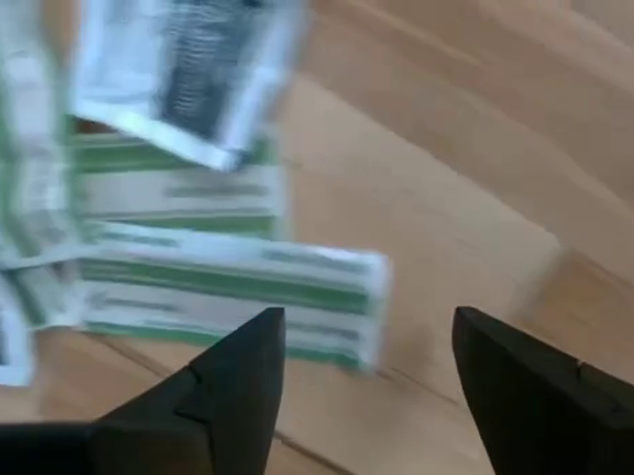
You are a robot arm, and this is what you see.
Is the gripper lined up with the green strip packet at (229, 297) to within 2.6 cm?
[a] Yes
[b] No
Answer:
[b]
